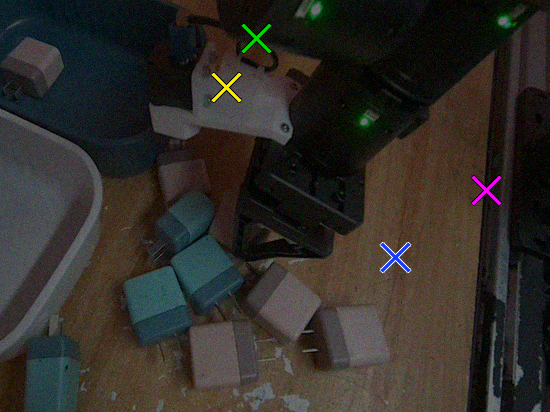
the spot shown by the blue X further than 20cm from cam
yes
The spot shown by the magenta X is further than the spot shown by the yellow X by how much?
19.2cm
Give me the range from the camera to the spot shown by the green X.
15.4cm
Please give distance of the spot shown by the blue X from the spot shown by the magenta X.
12.9cm
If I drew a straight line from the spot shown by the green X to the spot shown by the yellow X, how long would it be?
7.5cm
